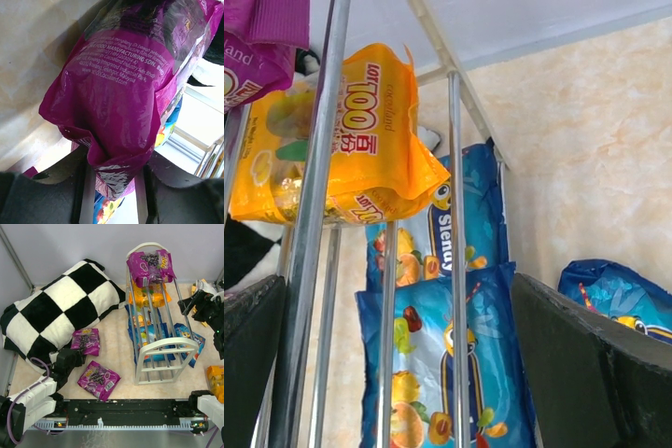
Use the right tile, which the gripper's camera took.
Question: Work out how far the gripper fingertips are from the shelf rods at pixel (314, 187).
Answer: 1.9 in

